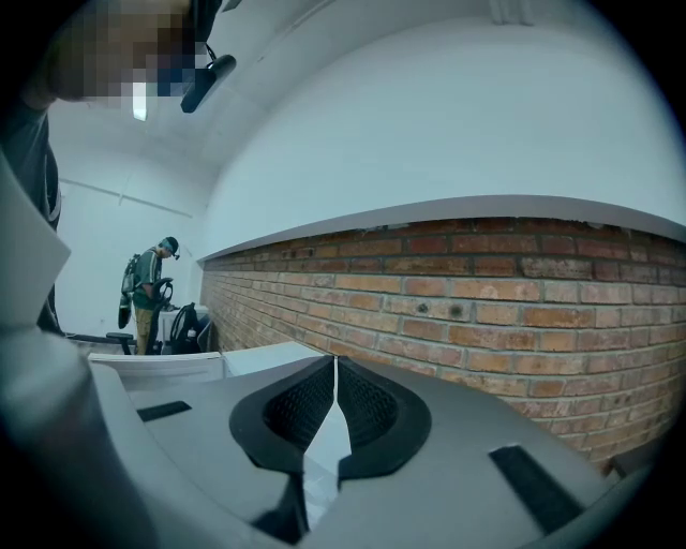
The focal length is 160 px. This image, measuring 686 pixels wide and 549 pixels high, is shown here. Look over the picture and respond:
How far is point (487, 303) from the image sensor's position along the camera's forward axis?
0.325m

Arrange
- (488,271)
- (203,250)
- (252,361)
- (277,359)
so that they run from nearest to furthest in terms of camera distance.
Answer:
(488,271) < (252,361) < (277,359) < (203,250)

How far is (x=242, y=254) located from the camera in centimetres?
116.5

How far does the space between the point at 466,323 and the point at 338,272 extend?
0.440 meters

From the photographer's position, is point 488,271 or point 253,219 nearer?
point 488,271

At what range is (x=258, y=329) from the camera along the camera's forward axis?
870mm

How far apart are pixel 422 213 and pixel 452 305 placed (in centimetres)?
24.9

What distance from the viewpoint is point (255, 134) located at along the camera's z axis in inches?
51.29

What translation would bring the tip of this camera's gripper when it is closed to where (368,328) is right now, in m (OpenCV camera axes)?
(0.090, 0.122, 0.392)

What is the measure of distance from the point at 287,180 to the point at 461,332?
0.842 metres

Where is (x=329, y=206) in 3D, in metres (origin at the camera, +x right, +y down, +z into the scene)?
(-0.038, -0.205, 0.470)

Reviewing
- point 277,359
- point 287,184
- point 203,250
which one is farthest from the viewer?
point 203,250

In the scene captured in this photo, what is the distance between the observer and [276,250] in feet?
2.877

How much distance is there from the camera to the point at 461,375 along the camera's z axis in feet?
1.068

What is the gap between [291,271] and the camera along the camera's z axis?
76.5cm

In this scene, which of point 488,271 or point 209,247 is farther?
point 209,247

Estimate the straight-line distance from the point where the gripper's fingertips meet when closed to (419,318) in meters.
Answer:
0.389

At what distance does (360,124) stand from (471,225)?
1.625ft

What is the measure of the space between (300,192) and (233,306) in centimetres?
108.6

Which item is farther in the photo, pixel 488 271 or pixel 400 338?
pixel 400 338

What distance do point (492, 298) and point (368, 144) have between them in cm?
55.9

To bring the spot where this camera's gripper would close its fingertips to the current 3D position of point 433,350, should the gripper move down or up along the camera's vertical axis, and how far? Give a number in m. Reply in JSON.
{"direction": "down", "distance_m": 0.153}

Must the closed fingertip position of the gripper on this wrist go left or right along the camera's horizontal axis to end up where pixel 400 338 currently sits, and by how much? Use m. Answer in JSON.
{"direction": "right", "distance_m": 0.176}

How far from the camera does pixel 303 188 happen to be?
1.850 feet

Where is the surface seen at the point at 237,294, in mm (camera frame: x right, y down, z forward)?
(-805, 158, 1122)

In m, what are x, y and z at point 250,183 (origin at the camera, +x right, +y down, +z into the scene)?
(-0.635, -0.624, 0.954)

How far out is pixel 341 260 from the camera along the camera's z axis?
60.2cm
